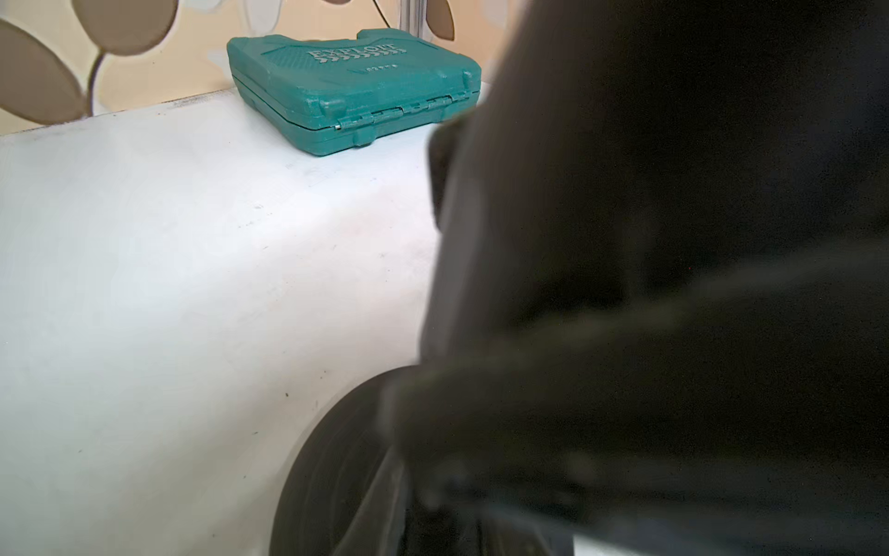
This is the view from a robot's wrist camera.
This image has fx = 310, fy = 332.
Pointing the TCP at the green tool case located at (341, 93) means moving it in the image up.
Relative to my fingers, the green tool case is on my left.
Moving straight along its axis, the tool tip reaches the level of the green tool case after 259 mm.
